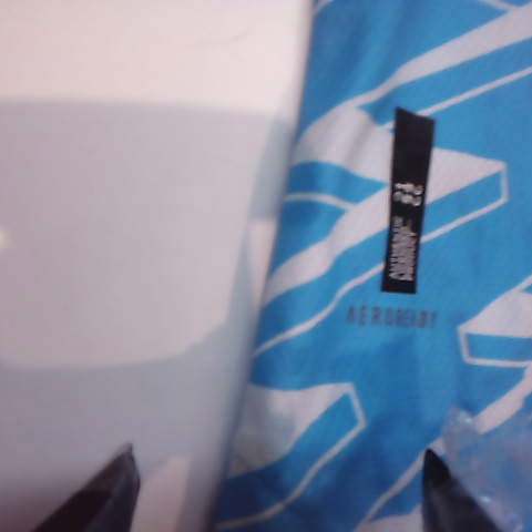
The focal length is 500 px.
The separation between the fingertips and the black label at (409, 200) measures 0.083 meters.
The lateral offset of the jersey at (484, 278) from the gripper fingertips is 0.058 meters right.
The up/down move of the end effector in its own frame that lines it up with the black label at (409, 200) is 0.026 meters up.
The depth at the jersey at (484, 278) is 0.159 meters.
